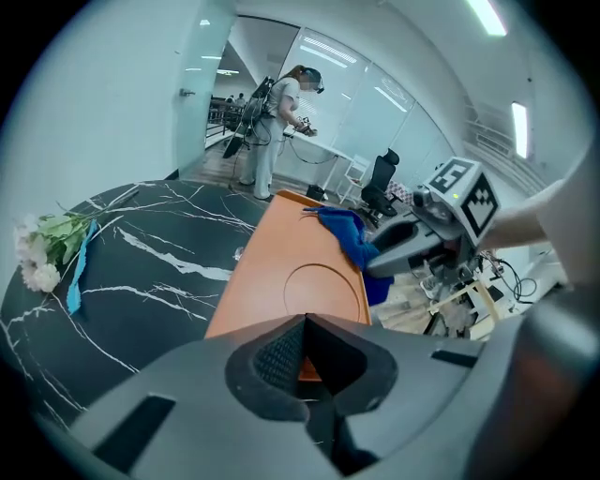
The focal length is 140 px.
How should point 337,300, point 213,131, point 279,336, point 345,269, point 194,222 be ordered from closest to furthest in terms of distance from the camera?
point 279,336, point 337,300, point 345,269, point 194,222, point 213,131

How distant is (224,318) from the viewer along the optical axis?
0.340 feet

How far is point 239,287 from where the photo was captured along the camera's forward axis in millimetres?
118

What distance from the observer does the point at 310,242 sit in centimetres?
17.2

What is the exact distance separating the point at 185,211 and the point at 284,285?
9.87 inches

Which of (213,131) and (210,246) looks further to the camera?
(213,131)

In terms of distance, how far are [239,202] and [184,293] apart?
22.1cm

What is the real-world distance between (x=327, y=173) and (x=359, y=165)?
2.026 ft

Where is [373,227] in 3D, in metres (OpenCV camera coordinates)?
(1.153, -0.253, 2.138)

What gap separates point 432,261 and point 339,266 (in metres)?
0.117

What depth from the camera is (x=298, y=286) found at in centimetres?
13.3

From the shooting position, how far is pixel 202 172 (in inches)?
65.23

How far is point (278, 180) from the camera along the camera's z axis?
2229 millimetres

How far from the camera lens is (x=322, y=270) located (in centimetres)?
15.1

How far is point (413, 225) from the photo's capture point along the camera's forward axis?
16.2 cm

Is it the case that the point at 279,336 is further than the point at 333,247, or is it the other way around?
the point at 333,247

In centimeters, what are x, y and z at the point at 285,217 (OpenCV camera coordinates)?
(-2.2, -3.5, 18.8)

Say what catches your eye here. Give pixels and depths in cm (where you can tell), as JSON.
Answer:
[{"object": "cloth", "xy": [346, 234], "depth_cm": 19.2}, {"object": "flat orange box", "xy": [300, 272], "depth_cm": 14.2}, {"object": "blue ribbon", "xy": [75, 293]}]
